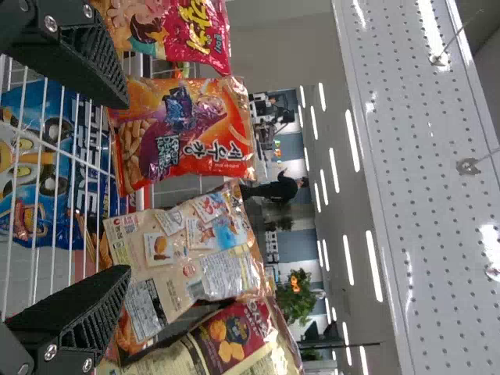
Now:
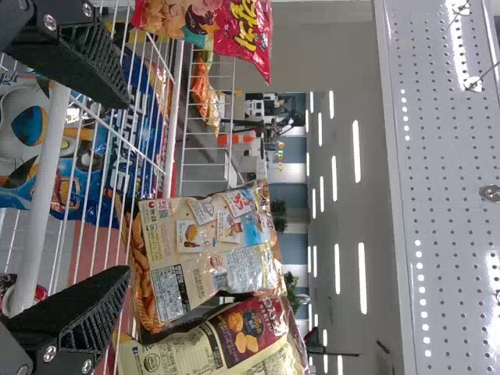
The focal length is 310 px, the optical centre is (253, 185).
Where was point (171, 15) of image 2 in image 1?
[115, 27]
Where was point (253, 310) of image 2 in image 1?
[237, 316]
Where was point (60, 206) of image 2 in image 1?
[27, 234]
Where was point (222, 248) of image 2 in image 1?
[194, 255]
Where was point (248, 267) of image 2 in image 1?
[224, 272]
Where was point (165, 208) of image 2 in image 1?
[131, 223]
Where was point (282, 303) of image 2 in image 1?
[268, 304]
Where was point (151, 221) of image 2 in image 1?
[117, 238]
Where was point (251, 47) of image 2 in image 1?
[205, 50]
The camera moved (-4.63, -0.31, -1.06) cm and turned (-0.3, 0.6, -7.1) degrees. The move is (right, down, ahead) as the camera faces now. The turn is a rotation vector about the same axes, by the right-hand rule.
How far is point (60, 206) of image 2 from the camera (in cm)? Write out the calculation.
Match in image 1: (27, 234)
Lens distortion: small
With the camera's turn undone = (27, 234) rotated by (0.3, -0.6, 7.1) degrees = (18, 204)
Disparity in x = 18 - 60 = -42 px
Pixels from centre = 18 - 253 = -235 px
Depth = (focal length * move right - pixels from centre * move ahead) / disparity = (310 * (-4.63) - (-235) * (-1.06)) / (-42) = (-1435.3 - 249.1) / (-42) = -1684.4 / (-42) = 40.1 cm
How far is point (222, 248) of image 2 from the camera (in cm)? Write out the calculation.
Match in image 1: (194, 255)
Lens distortion: small
With the camera's turn undone = (194, 255) rotated by (0.3, -0.6, 7.1) degrees = (183, 245)
Disparity in x = 183 - 222 = -39 px
Pixels from centre = 183 - 253 = -70 px
Depth = (focal length * move right - pixels from centre * move ahead) / disparity = (310 * (-4.63) - (-70) * (-1.06)) / (-39) = (-1435.3 - 74.2) / (-39) = -1509.5 / (-39) = 38.7 cm
